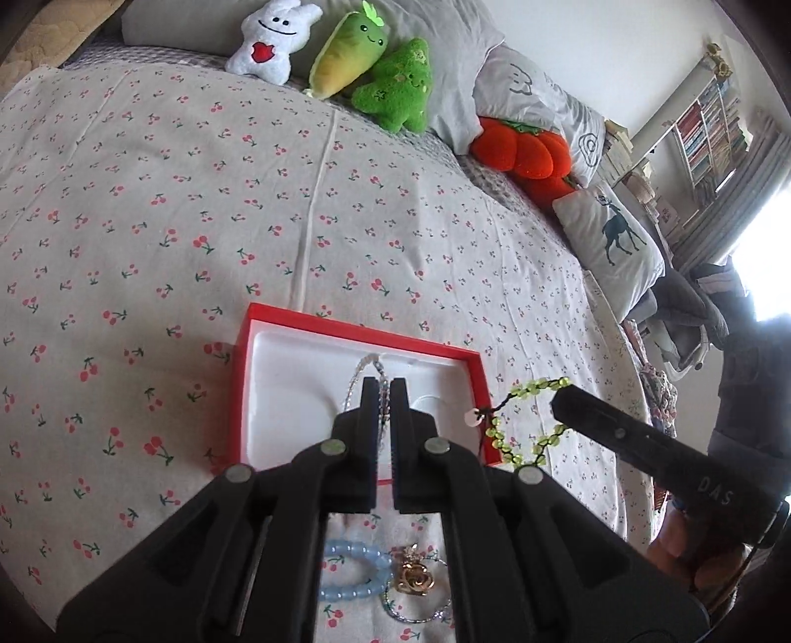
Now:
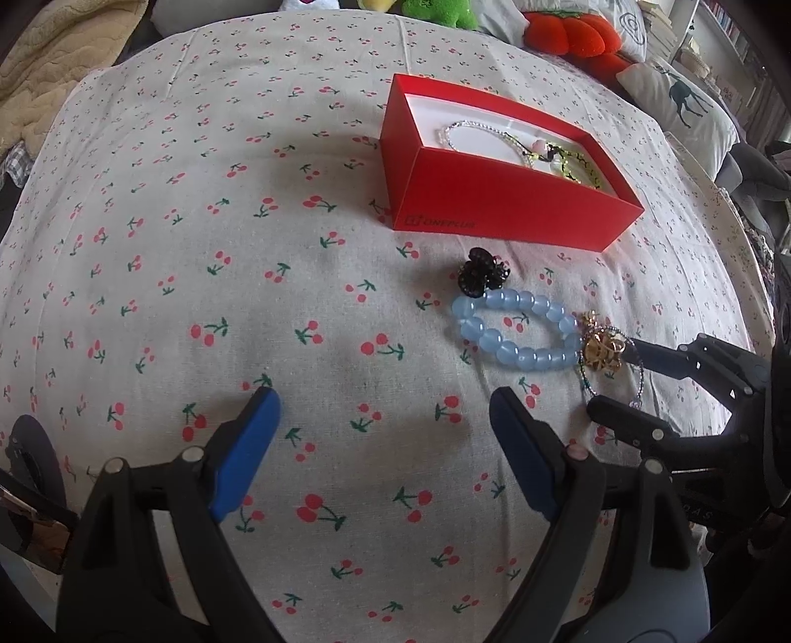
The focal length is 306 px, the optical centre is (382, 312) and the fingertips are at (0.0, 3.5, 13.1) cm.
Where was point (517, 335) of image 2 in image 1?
[329, 574]
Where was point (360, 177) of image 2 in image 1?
[200, 414]
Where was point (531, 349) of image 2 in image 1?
[338, 588]
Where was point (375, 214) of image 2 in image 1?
[210, 467]
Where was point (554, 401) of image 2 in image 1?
[356, 619]
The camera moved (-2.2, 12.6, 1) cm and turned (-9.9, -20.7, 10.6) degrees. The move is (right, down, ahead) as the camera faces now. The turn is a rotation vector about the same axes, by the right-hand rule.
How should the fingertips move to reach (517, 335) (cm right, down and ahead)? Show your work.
Match in image 1: (329, 574)
Lens distortion: too large to triangulate
Estimated depth ≈ 14.8 cm
Right of the camera ≈ 7.0 cm
Down from the camera ≈ 1.2 cm
From the fingertips = (right, down, depth) − fingertips = (7.0, 1.2, 14.8) − (0.0, 3.5, 13.1) = (7.0, -2.3, 1.7) cm
If I closed now, would that point be between the fingertips? no
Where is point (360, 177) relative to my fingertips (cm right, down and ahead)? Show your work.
Match in image 1: (200, 414)
Lens distortion: too large to triangulate
Estimated depth ≈ 17.3 cm
Right of the camera ≈ -1.4 cm
Down from the camera ≈ -8.2 cm
From the fingertips = (right, down, depth) − fingertips = (-1.4, -8.2, 17.3) − (0.0, 3.5, 13.1) = (-1.4, -11.7, 4.2) cm
If I closed now, would that point be between the fingertips? no
